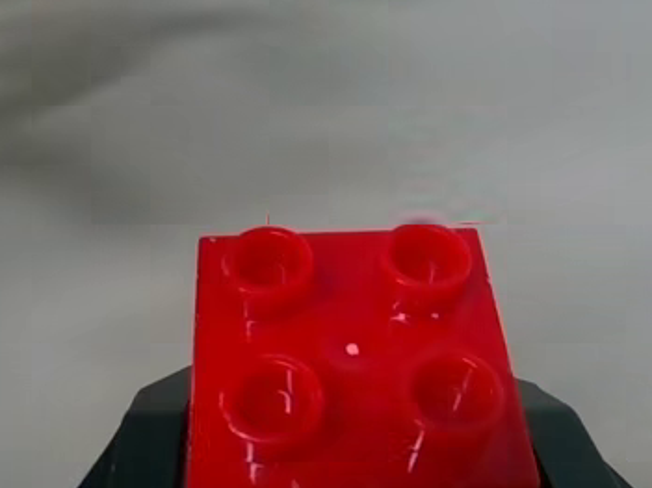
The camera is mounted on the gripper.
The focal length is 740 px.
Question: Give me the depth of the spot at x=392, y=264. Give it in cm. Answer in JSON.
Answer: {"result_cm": 7.6}

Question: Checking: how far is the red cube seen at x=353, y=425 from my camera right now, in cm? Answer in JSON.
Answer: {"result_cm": 6.7}

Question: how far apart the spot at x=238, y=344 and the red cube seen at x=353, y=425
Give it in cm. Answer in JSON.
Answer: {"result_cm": 1.4}

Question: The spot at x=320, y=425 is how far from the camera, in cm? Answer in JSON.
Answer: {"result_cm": 6.5}

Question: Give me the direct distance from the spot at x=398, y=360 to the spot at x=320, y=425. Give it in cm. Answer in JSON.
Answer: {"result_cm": 1.1}

